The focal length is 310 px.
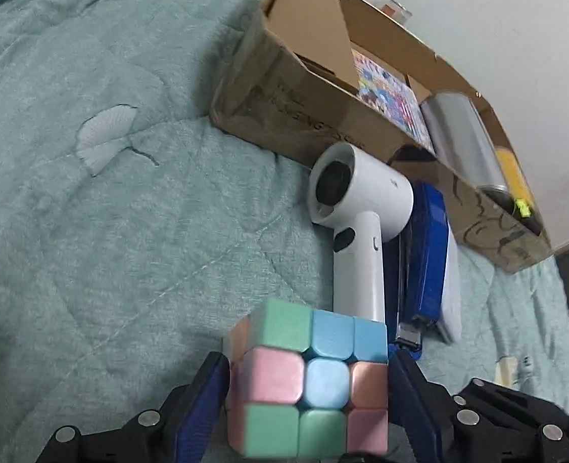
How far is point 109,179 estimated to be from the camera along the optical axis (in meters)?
0.16

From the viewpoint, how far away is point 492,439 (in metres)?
0.06

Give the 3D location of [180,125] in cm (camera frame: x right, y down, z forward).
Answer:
(-7.6, -7.9, 21.0)

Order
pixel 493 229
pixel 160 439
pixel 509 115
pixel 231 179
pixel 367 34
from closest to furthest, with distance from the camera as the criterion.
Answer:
pixel 160 439, pixel 231 179, pixel 493 229, pixel 367 34, pixel 509 115

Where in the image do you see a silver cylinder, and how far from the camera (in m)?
(460, 135), 0.298 m

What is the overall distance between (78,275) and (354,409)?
0.14 m

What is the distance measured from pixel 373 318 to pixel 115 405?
0.486ft

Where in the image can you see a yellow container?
[509, 171]

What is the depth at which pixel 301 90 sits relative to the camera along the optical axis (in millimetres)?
192

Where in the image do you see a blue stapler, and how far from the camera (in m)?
[424, 267], 0.204 m

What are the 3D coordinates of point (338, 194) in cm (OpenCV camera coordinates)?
(3.5, -2.5, 20.2)

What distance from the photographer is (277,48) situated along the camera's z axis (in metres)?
0.18

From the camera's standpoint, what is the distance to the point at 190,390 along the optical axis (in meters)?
0.09

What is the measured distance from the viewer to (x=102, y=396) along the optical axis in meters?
0.11

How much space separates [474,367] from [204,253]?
26.5cm

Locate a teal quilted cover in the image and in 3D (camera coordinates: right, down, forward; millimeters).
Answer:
[55,227], at (-123, -7, 133)

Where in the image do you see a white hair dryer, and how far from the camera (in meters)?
(359, 220), 0.200 meters

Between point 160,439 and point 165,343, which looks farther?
point 165,343

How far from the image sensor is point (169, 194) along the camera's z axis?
0.18 meters

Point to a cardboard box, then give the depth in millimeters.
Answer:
(299, 120), 215 millimeters

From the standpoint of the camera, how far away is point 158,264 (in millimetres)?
158

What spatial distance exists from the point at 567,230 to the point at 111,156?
2.86 metres

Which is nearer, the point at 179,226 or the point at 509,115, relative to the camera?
the point at 179,226
